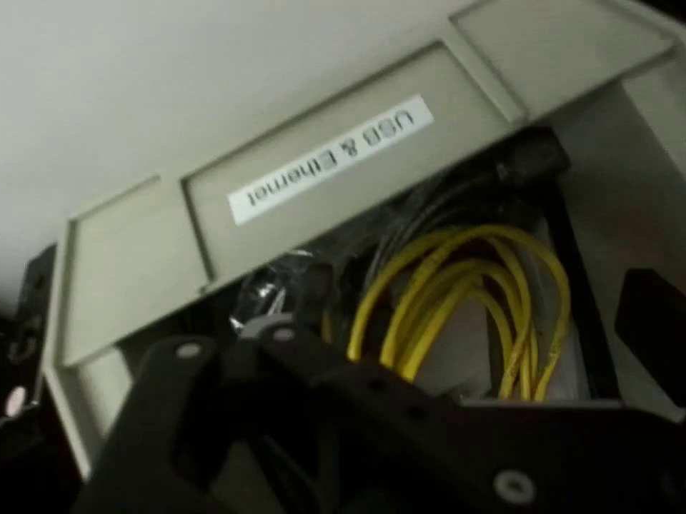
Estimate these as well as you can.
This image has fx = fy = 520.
the surface at 393,455 depth estimate ... 79 mm
farthest of the surface at 299,372 and the surface at 492,460 ... The surface at 299,372
the surface at 354,363 vs the surface at 282,325 closest ... The surface at 354,363
straight-line distance the surface at 299,372 to the surface at 144,478 ... 33 mm
camera range to the surface at 144,478 ... 77 mm
the surface at 393,455 distance from the surface at 494,477 ... 17 mm
the surface at 494,477 camera depth ... 67 mm
